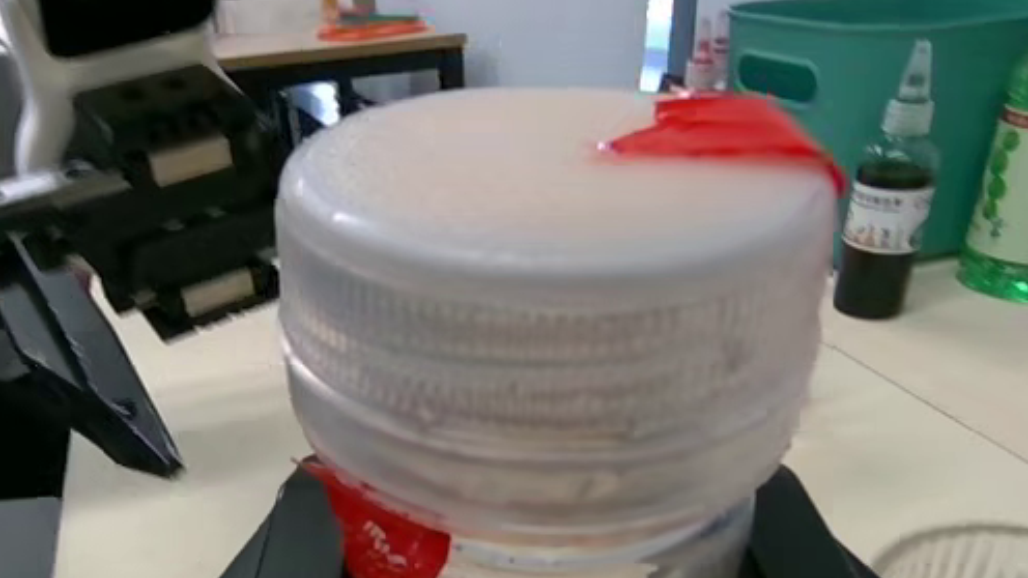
- For the bottle to end up at the red sticker, does it shift right or left?
- Left
- Against the bottle, is the red sticker nearer to or farther from the camera? Reply closer or farther.
- Closer
- Is the bottle less broad than 8.5 cm? (yes/no)
- Yes
- To place the red sticker at the bottle, would a person move it down or up in the picture?
- Up
